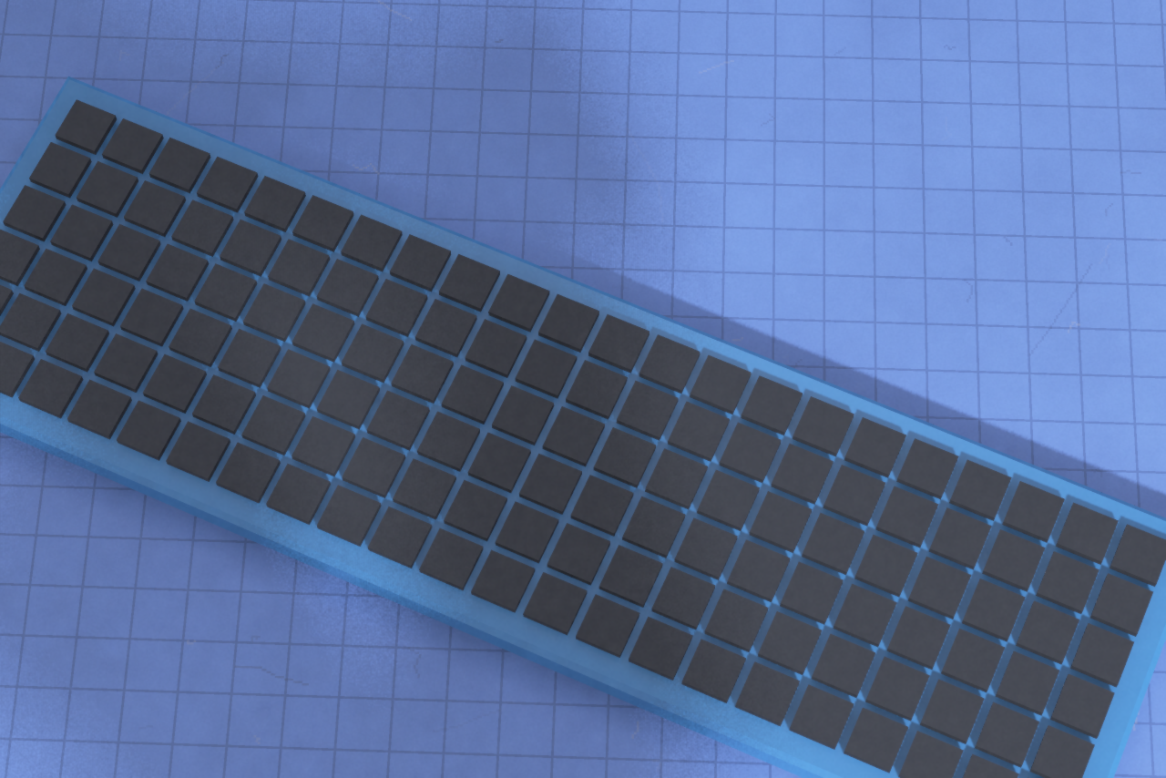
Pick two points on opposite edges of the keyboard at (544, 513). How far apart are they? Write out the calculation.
Actual size ≈ 13.1 cm
Endpoints: (492, 643), (629, 302)
Apparent size = sqrt((629 - 492)^2 + (643 - 302)^2) = 367 px
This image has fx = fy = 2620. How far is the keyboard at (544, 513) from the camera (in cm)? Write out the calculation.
Distance from the camera = focal length * actual size / apparent size = 2620 * 13.1 / 367 = 93.5 cm
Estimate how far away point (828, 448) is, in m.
0.887
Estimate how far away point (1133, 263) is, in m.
0.933
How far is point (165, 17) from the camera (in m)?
0.976
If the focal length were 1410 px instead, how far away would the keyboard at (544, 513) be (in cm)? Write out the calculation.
Distance from the camera = focal length * actual size / apparent size = 1410 * 13.1 / 367 = 50.3 cm
